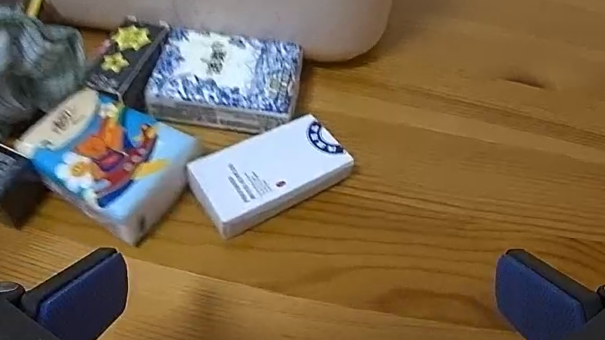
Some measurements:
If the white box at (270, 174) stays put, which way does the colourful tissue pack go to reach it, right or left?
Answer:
right
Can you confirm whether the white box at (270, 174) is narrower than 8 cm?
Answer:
yes
